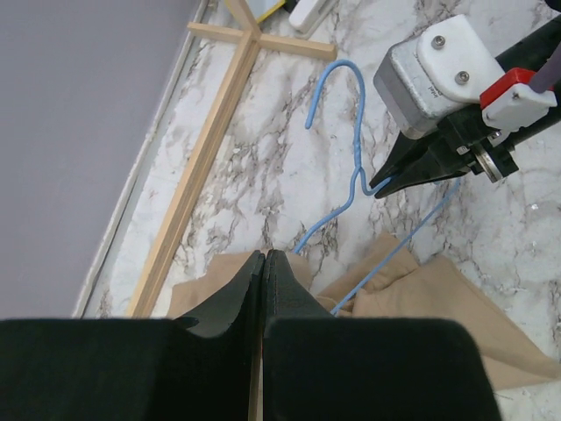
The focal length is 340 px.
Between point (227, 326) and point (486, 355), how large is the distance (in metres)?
0.411

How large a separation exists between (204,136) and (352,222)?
0.818 ft

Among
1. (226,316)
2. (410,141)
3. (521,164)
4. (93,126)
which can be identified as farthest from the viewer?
(93,126)

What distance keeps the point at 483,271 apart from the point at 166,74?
584 millimetres

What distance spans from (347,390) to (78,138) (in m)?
0.573

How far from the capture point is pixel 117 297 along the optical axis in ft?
1.808

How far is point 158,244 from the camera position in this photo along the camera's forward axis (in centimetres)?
49.5

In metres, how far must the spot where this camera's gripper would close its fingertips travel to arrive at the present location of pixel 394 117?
0.097

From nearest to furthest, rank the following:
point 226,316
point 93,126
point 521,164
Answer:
point 226,316 → point 521,164 → point 93,126

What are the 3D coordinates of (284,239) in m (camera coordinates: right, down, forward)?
(0.001, 0.034, 0.489)

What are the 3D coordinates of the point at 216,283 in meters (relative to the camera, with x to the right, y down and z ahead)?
(-0.091, 0.093, 0.467)

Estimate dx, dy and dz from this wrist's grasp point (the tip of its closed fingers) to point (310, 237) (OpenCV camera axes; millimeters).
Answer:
(45, 12, 329)

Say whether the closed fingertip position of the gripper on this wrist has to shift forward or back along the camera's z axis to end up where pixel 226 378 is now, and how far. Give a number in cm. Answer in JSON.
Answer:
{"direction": "back", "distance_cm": 9.6}

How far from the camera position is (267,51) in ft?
1.829

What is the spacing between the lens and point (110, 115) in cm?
53.2

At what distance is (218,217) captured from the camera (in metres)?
0.526

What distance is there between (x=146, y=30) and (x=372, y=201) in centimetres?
44.5

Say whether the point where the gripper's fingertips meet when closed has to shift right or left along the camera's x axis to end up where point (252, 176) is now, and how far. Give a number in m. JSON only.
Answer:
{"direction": "left", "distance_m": 0.040}

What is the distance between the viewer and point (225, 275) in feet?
1.532

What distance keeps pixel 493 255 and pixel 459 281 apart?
0.167ft

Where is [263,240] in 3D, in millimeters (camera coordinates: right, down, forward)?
(-29, 37, 498)

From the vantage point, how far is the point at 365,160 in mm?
477

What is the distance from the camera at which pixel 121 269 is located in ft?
1.836

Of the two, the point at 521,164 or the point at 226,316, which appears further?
the point at 521,164

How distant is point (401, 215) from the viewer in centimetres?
44.9

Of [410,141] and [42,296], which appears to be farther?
[42,296]

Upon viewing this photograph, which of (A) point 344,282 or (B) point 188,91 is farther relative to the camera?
(B) point 188,91
